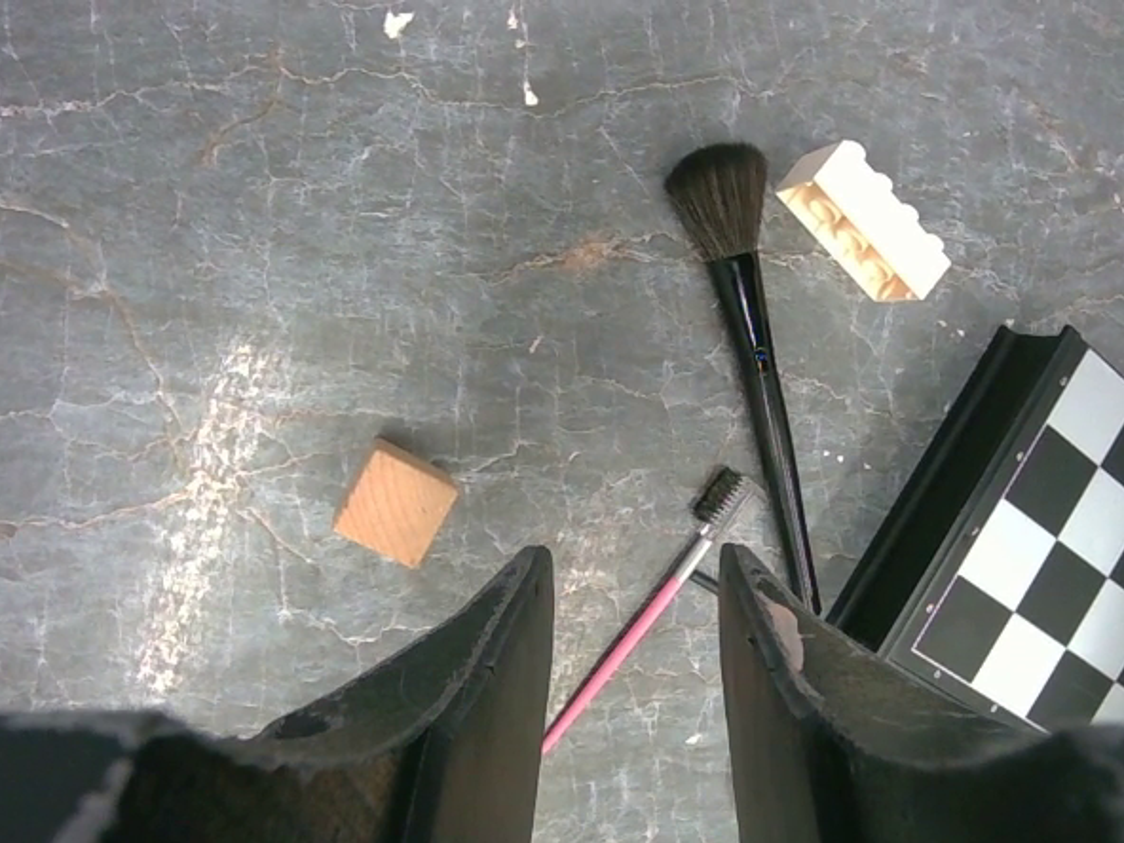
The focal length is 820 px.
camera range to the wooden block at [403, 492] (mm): 262
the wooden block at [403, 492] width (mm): 30
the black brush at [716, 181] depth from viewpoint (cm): 29.1
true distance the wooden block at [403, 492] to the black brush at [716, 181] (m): 0.152
